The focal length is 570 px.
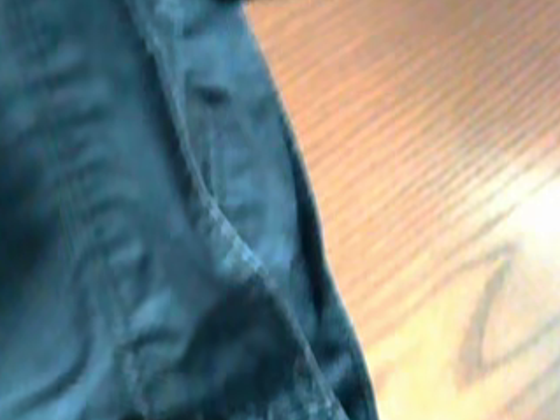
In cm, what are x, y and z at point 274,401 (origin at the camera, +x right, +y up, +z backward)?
(-0.2, -6.8, -20.1)

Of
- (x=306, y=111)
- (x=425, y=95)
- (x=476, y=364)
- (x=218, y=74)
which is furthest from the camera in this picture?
(x=476, y=364)

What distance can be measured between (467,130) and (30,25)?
0.593 feet

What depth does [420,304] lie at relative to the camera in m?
0.251

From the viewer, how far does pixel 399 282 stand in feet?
0.796

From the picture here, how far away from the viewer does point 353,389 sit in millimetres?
224

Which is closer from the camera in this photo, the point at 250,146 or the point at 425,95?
the point at 250,146

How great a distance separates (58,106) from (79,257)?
1.73 inches

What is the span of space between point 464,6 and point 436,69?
0.095 feet

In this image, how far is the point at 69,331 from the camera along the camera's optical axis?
160 mm

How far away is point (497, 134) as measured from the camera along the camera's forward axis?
0.876ft

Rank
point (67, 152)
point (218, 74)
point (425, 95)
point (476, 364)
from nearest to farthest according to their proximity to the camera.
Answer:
point (67, 152) → point (218, 74) → point (425, 95) → point (476, 364)

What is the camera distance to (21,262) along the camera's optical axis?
0.151 metres

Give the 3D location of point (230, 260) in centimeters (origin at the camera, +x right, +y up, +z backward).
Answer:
(-1.7, -1.7, -18.9)

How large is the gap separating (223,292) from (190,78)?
7.0 centimetres

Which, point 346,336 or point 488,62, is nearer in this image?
point 346,336

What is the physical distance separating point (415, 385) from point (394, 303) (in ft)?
0.133

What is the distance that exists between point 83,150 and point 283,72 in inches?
2.98

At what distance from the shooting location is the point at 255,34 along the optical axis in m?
0.192

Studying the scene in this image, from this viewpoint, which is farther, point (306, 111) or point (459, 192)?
point (459, 192)

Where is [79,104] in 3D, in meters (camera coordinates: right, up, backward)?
(-0.057, 0.030, -0.158)

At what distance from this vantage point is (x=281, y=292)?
0.200 metres

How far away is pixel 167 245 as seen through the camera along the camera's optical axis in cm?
17.7
